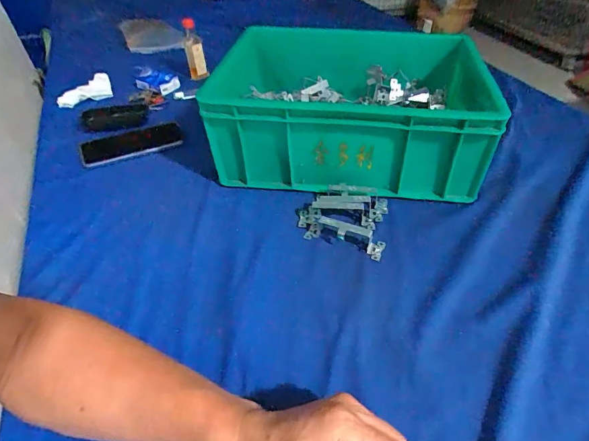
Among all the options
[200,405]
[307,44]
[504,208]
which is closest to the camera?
[200,405]

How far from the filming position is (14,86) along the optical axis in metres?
1.306

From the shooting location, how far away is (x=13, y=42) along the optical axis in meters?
1.303

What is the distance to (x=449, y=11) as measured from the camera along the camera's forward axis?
2326 mm

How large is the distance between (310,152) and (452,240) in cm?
22.6

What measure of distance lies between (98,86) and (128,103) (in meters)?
0.089

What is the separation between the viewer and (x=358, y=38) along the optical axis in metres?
0.648

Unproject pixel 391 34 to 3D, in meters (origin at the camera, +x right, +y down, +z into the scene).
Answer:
(0.172, -0.328, 0.641)

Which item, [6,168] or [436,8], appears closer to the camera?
[6,168]

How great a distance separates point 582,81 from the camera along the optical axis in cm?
220.2

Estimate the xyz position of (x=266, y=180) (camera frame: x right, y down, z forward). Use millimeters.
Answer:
(-39, -60, 566)

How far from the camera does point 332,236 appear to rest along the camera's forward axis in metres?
0.483

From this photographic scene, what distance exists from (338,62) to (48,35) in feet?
3.159

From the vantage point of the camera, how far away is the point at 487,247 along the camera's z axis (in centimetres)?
46.3

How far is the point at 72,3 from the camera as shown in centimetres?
113.0

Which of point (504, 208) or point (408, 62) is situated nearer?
point (504, 208)

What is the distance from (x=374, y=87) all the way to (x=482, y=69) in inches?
6.84

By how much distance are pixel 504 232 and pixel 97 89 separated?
80.2cm

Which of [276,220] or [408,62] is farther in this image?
[408,62]

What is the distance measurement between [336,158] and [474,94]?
10.47 inches

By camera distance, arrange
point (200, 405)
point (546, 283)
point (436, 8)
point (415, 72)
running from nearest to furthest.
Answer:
1. point (200, 405)
2. point (546, 283)
3. point (415, 72)
4. point (436, 8)

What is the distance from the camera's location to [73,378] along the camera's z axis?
316 millimetres

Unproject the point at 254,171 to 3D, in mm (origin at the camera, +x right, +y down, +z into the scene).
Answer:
(-57, -73, 559)
